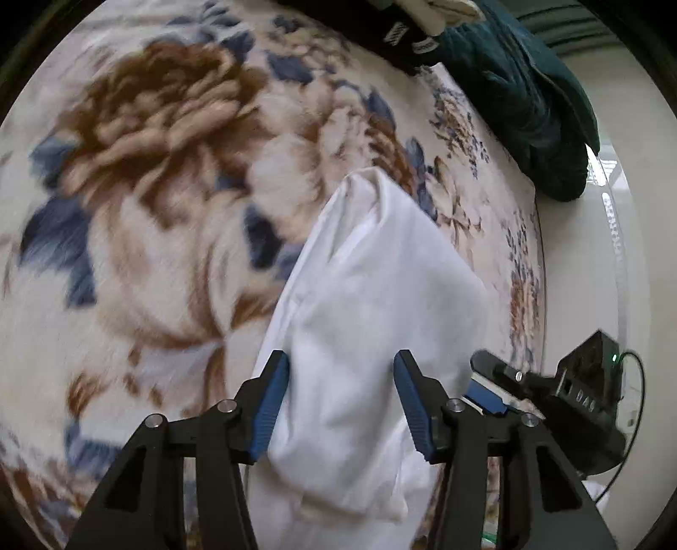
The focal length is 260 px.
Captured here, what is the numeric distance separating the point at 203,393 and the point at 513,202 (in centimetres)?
63.2

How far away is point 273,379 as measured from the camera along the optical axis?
97 mm

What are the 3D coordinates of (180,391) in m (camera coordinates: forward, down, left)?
(0.104, 0.053, 0.080)

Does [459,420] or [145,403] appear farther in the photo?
[145,403]

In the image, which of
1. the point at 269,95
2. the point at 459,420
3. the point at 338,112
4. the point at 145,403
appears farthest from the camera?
the point at 338,112

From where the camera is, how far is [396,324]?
148mm

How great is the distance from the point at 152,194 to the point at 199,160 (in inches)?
1.32

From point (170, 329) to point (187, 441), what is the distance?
63 mm

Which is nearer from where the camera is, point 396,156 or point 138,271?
point 138,271

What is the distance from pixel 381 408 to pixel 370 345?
4.0cm

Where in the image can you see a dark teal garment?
(542, 106)

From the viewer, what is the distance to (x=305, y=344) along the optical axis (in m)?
0.13

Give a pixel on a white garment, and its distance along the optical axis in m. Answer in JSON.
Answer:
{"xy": [381, 296], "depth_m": 0.144}

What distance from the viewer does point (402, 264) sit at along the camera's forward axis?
15.1 cm

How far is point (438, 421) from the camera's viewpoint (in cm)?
7.3

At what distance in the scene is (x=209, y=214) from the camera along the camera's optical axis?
0.12 m

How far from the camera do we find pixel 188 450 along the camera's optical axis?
0.06 meters

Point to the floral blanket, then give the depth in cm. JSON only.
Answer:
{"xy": [169, 169], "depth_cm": 10.7}

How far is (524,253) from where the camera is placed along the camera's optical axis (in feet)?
1.59

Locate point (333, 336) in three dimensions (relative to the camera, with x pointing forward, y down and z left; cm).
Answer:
(13.2, 2.6, 0.3)
